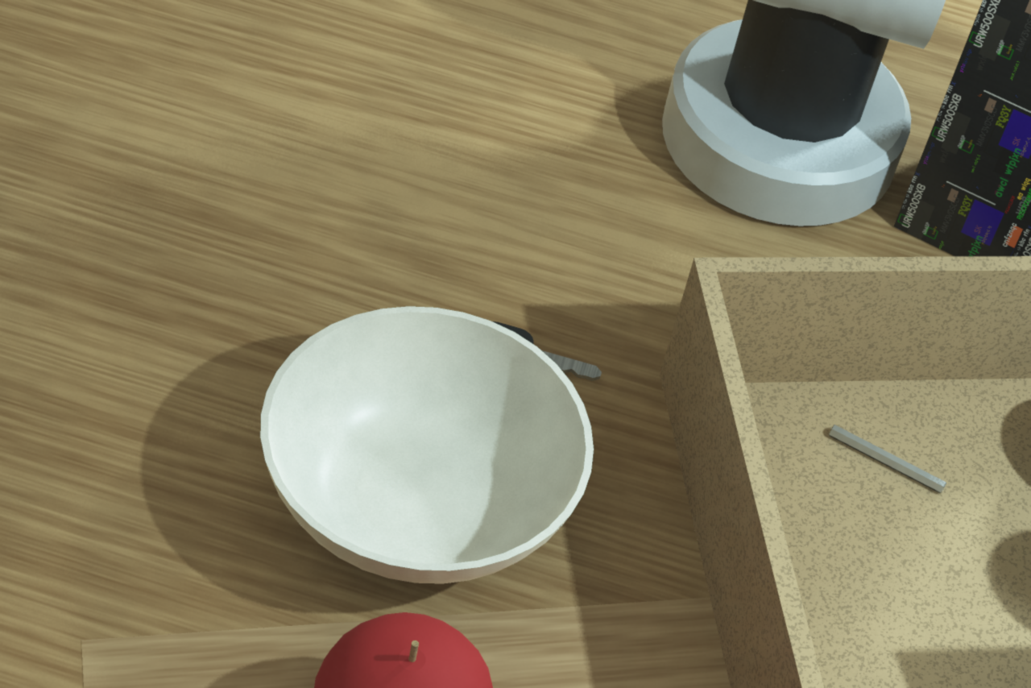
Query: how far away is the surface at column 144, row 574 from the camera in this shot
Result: ~0.826 m
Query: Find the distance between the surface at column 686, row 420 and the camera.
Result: ~0.887 m
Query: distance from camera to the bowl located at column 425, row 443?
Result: ~0.882 m
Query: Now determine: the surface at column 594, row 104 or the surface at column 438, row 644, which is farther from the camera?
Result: the surface at column 594, row 104
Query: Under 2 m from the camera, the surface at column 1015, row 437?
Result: yes
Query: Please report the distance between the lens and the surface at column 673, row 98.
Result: ~1.005 m
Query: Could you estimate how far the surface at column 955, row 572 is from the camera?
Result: ~0.878 m
